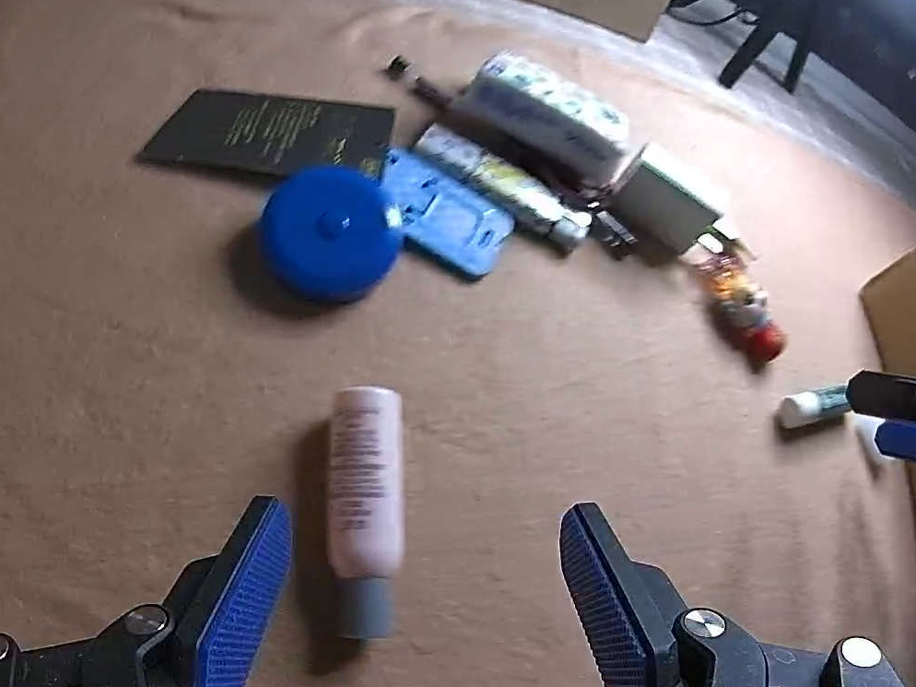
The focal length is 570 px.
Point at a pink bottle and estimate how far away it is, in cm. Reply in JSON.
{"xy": [366, 478], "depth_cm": 15.4}
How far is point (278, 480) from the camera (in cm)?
16.4
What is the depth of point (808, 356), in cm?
26.1
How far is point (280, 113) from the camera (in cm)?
22.1
